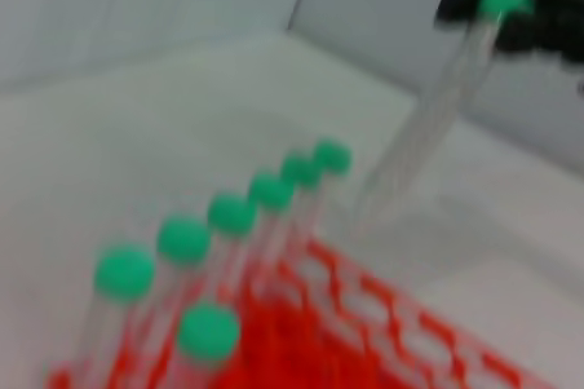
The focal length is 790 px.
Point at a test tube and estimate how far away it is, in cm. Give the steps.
Pixel: (209, 327)
Opposite edges: (176, 349), (226, 363)
Size in pixels = √((226 − 176)² + (363 − 349)²) = 52 px
True size ≈ 1.7 cm
Distance from the camera = focal length × true size ÷ size in pixels = 790 × 1.7 ÷ 52 = 25.8 cm
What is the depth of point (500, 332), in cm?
54.4
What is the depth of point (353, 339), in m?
0.426
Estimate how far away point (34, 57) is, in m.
0.628
